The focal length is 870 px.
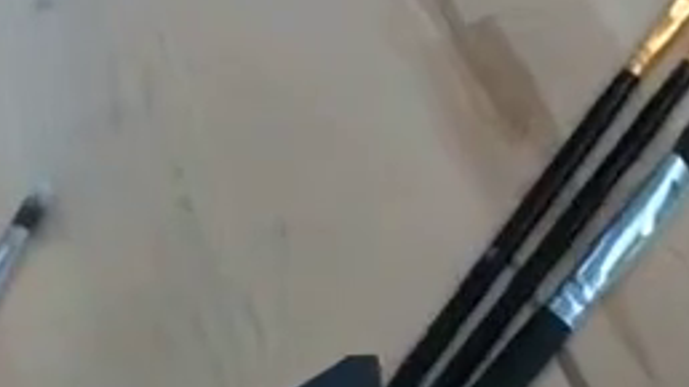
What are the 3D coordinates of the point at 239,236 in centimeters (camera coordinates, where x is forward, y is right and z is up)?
(18.0, -2.0, -0.9)

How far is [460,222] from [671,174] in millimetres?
43

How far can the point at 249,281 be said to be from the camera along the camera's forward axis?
17.6cm

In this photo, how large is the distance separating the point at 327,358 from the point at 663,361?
63 millimetres

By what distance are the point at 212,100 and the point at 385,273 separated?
0.187ft

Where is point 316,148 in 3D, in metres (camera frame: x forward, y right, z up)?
(0.186, -0.005, 0.009)

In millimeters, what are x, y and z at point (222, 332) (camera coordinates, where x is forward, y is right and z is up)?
(172, -22, -27)

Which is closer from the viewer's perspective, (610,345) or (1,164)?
(610,345)

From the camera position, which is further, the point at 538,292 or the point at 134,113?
the point at 134,113

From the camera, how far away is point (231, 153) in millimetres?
190

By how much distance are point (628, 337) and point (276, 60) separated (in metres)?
0.097

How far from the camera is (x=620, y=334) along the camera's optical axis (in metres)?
0.156

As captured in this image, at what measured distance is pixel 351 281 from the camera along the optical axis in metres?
0.171

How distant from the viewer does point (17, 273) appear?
18.6cm

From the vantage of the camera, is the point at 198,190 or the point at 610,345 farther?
the point at 198,190

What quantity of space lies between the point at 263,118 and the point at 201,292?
0.040m

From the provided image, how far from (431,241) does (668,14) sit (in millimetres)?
73

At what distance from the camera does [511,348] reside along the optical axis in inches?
6.10

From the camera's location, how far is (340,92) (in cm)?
19.2

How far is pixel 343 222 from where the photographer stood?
17.7 cm

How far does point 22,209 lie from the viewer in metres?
0.190
